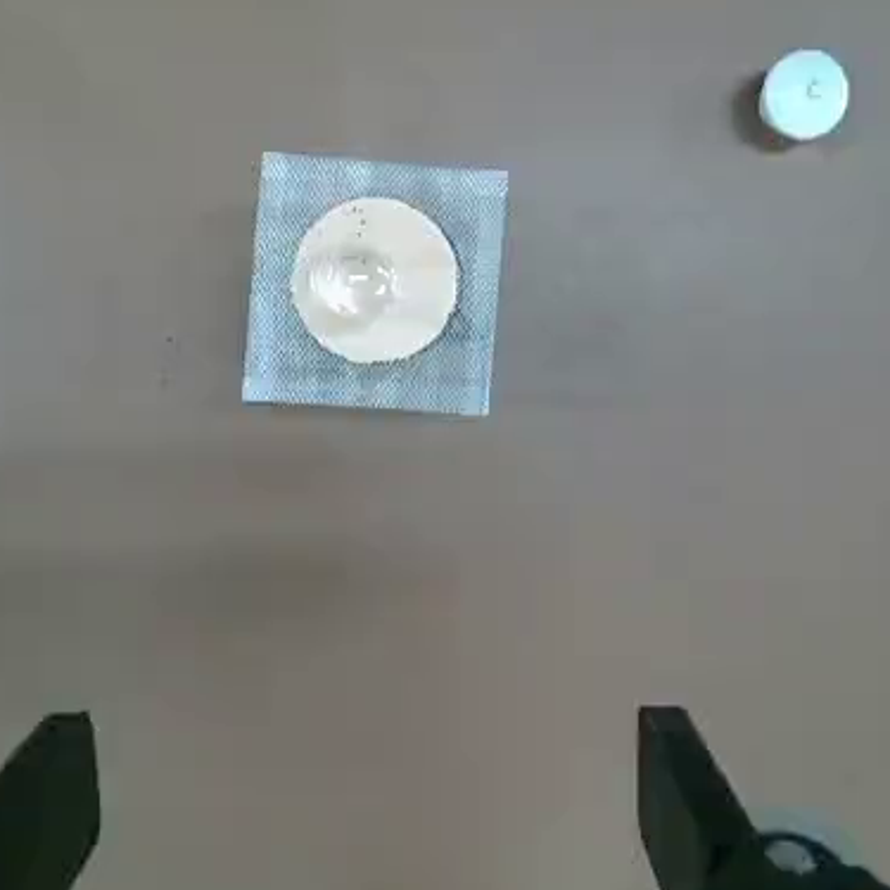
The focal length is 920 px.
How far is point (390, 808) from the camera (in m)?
0.618
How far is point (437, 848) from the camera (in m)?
0.620
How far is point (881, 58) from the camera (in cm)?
57.9
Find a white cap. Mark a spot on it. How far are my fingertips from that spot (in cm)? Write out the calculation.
Where the fingertips would meet: pixel (375, 715), depth ~ 15.6 cm
White cap: pixel (805, 93), depth ~ 54.5 cm
Ahead = object depth - fingertip depth = 54.5 - 15.6 = 38.9 cm
Right of the fingertips ~ 23.5 cm
Down from the fingertips ~ -23.3 cm
Straight-line distance = sqrt(ahead**2 + right**2 + down**2) = sqrt(38.9**2 + 23.5**2 + (-23.3)**2) = 51.1 cm
